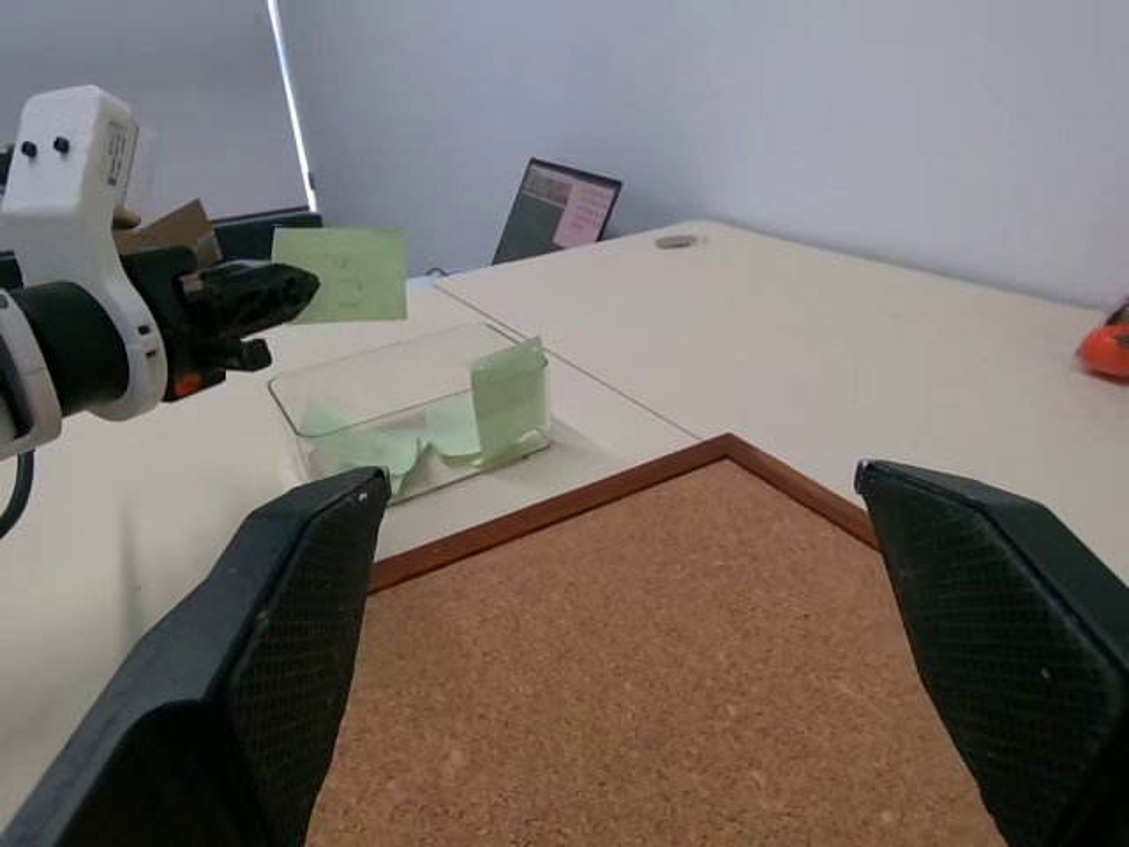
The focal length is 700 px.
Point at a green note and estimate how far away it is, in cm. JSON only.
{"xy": [358, 265], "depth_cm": 35.3}
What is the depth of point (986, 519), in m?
0.073
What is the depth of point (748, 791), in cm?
21.2
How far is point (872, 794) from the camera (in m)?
0.206
